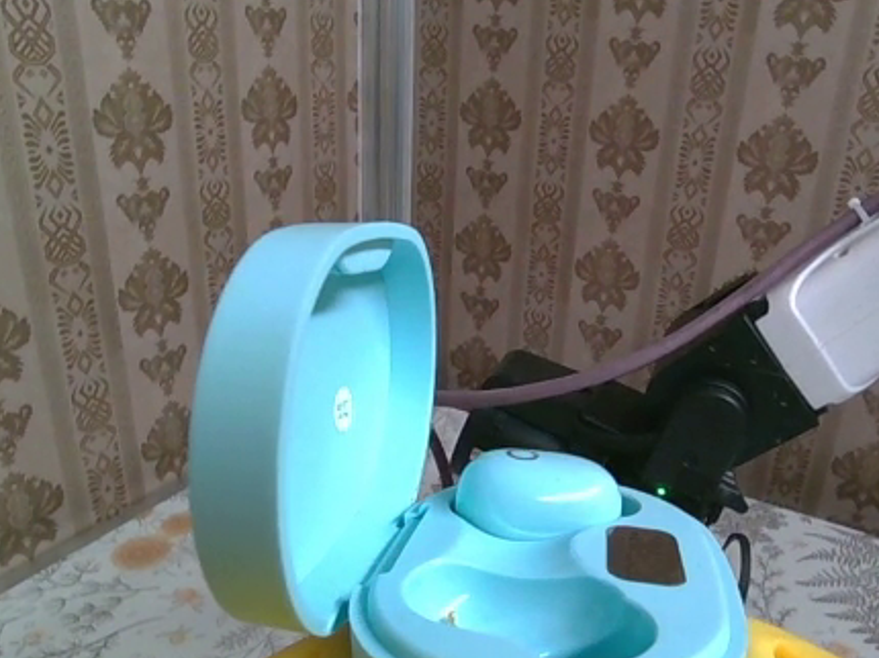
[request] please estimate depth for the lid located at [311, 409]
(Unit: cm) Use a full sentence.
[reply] The lid located at [311, 409] has a depth from the camera of 9.2cm.
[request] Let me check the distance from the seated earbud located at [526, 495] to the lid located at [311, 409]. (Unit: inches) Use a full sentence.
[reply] The estimated distance from the lid located at [311, 409] to the seated earbud located at [526, 495] is 1.1in.
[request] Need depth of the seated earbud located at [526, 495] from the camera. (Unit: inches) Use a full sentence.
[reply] Relative to the camera, the seated earbud located at [526, 495] sits at a depth of 3.7in.
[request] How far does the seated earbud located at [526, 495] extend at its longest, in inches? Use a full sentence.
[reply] A ruler laid along the seated earbud located at [526, 495] would read about 0.8in.
